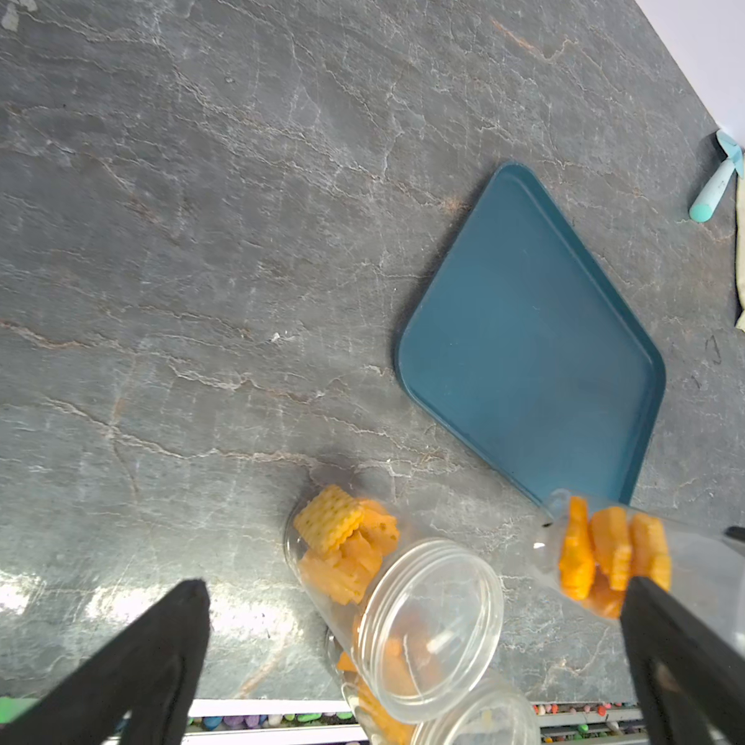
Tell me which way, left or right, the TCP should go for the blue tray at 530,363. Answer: right
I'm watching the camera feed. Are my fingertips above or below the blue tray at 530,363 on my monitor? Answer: Below
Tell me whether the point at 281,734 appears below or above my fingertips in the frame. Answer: Below
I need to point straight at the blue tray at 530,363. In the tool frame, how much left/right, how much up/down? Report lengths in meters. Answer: 0.11 right and 0.07 down
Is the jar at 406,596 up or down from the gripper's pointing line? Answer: down
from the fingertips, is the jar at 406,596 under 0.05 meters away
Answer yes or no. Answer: No
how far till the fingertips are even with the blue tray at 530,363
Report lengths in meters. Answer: 0.26
